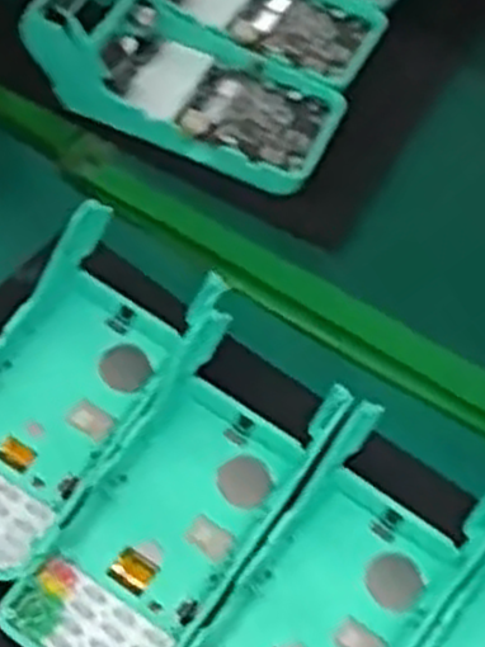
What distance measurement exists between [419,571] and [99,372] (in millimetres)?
178

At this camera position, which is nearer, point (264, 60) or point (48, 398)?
point (48, 398)

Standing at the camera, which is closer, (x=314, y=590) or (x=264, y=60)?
(x=314, y=590)

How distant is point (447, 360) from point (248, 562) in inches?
7.46

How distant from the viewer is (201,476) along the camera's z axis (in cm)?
47.0

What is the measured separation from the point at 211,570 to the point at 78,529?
6.3 centimetres

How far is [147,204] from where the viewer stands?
1.831 feet

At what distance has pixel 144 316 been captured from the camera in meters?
0.505

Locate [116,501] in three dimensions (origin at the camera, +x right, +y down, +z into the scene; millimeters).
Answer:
(-59, 83, 456)

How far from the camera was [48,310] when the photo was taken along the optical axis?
0.490 meters

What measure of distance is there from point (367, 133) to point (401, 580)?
10.34 inches

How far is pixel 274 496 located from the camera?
18.17 inches

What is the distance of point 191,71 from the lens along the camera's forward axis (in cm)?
58.8

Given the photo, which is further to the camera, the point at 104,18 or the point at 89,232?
the point at 104,18

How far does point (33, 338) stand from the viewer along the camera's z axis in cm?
48.3

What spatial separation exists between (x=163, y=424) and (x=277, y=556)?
8.3 cm

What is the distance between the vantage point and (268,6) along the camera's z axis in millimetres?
620

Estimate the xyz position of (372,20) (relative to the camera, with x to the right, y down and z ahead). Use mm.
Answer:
(78, -183, 621)

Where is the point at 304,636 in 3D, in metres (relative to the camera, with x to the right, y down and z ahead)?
(0.027, 0.137, 0.437)

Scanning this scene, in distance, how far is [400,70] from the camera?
0.612 meters

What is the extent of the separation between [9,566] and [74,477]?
0.166 feet
